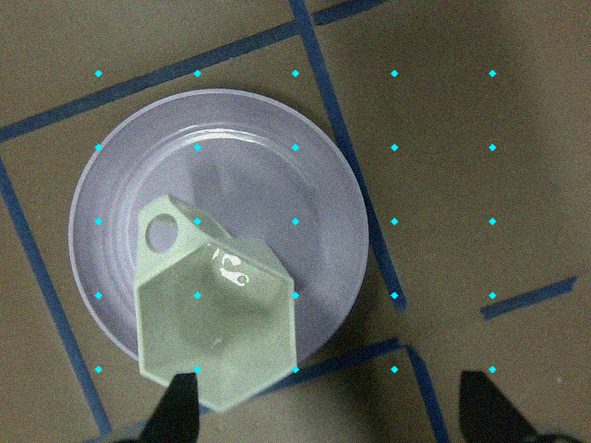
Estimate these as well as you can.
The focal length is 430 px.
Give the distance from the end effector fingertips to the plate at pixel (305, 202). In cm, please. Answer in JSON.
{"answer_cm": 15.7}
